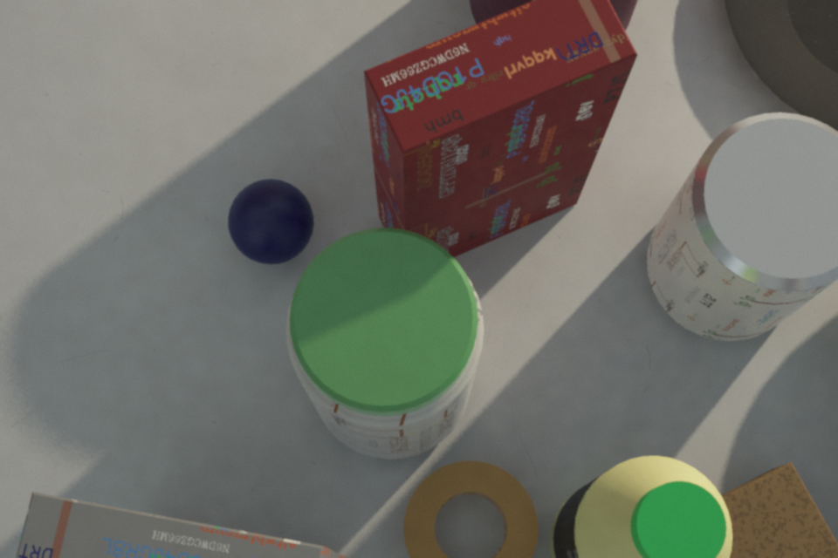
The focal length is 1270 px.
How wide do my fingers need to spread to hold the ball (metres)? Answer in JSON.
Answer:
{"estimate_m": 0.039}
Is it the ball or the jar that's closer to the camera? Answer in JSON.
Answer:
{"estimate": "jar"}
